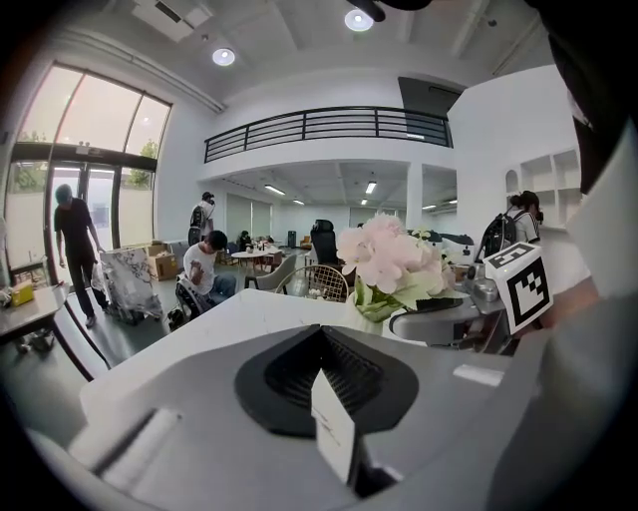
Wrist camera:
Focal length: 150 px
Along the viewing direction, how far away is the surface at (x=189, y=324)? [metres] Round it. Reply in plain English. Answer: The surface at (x=189, y=324) sits about 0.4 m away.
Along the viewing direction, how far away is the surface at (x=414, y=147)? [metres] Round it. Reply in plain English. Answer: The surface at (x=414, y=147) sits about 2.2 m away.
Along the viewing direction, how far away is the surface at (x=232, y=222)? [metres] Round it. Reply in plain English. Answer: The surface at (x=232, y=222) sits about 5.1 m away.
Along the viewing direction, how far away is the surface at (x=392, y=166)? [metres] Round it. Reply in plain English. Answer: The surface at (x=392, y=166) sits about 3.0 m away.
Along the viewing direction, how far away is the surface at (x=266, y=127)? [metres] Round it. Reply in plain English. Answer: The surface at (x=266, y=127) sits about 2.9 m away.
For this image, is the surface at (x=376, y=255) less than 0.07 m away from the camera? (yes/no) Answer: No
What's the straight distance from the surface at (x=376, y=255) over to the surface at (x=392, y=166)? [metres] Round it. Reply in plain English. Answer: About 3.9 m.
